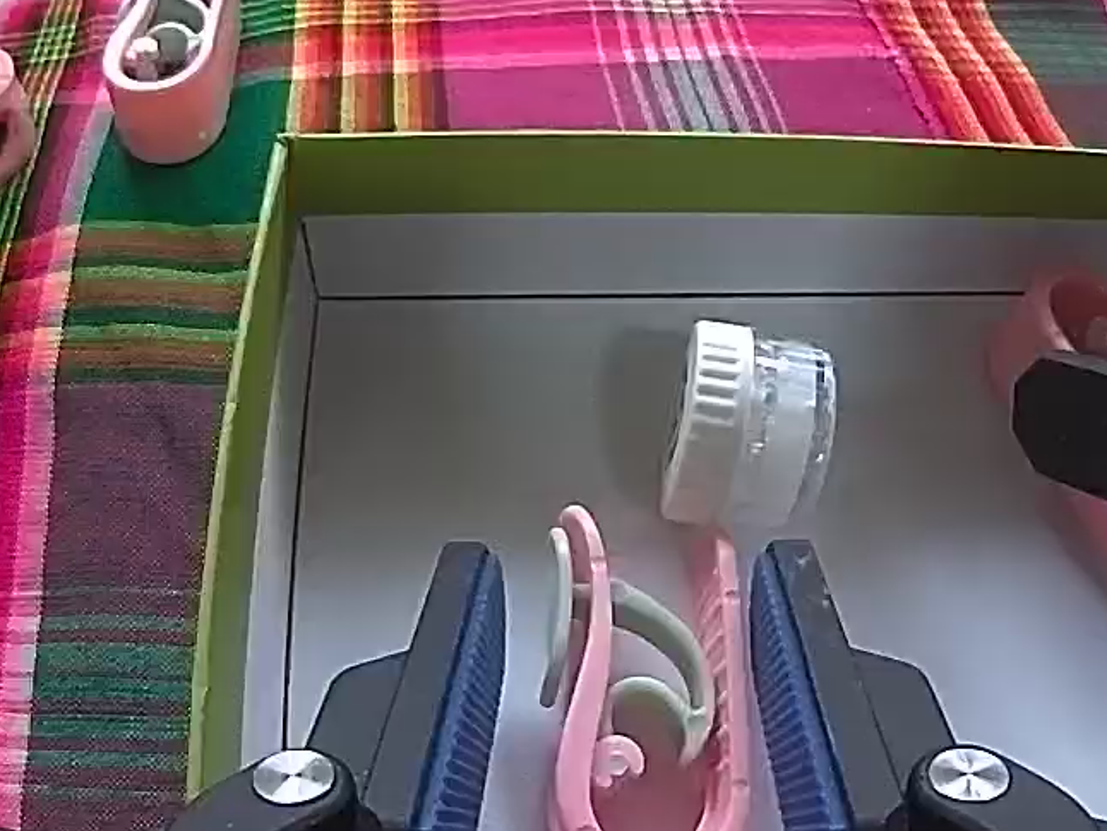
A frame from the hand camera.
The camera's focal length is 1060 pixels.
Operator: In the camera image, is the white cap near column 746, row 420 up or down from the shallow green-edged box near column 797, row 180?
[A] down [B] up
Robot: A
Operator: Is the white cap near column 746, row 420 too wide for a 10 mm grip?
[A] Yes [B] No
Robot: A
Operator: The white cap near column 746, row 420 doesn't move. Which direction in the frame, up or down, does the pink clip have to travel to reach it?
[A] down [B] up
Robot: B
